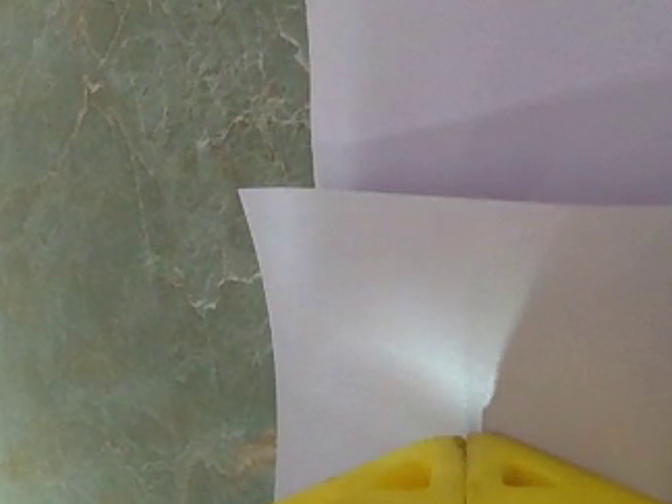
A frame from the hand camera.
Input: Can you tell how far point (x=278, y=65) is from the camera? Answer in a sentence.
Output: From the look of it, point (x=278, y=65) is 13.1 centimeters from the camera.
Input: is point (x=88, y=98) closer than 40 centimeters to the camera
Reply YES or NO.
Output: YES.
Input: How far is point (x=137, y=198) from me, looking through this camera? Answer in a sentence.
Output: From where the picture was taken, point (x=137, y=198) is about 18.8 centimeters away.
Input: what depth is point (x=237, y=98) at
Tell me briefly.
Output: Point (x=237, y=98) appears at a camera distance of 14.4 centimeters.
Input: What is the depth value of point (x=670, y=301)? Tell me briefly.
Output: The camera's distance to point (x=670, y=301) comes out to 7.3 centimeters.
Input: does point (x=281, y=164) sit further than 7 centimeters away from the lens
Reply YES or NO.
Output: YES.
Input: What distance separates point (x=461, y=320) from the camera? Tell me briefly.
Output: Point (x=461, y=320) has a depth from the camera of 9.7 centimeters.
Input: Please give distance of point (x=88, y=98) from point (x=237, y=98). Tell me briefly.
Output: The distance of point (x=88, y=98) from point (x=237, y=98) is about 7.9 centimeters.
